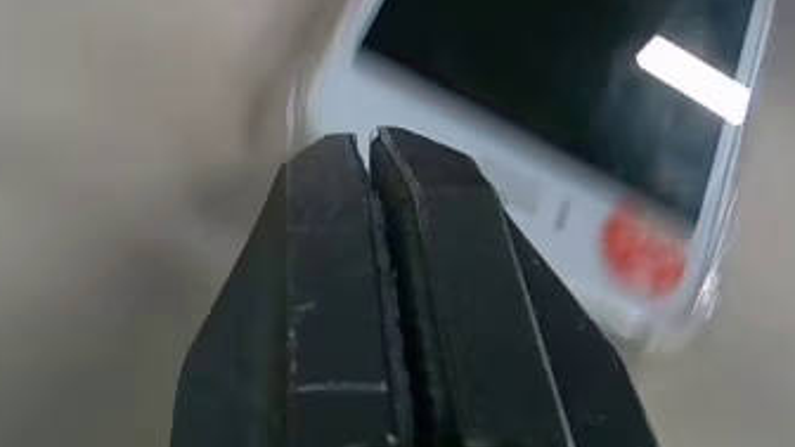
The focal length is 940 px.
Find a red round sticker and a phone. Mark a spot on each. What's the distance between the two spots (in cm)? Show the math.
Red round sticker: at (647, 256), depth: about 11.8 cm
Phone: at (561, 1), depth: about 13.5 cm
Offset across the image: about 3.5 cm
Depth offset = 13.5 - 11.8 = 1.7 cm
Total distance = sqrt(offset across the image^2 + depth offset^2) = sqrt(3.5^2 + 1.7^2) = 3.9 cm
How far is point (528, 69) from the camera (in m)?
0.128
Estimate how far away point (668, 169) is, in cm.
12.5
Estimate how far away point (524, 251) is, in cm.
7.3
